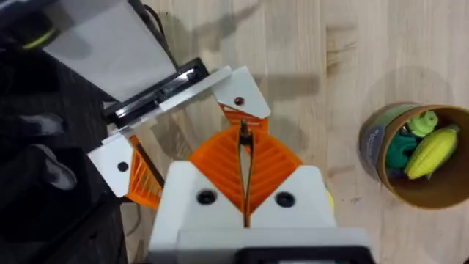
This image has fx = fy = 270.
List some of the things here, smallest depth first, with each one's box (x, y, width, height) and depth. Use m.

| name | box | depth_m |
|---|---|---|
| yellow toy corn | [405, 125, 54, 55] | 0.364 |
| brown cardboard bucket | [359, 104, 110, 105] | 0.375 |
| dark green toy | [385, 133, 33, 36] | 0.386 |

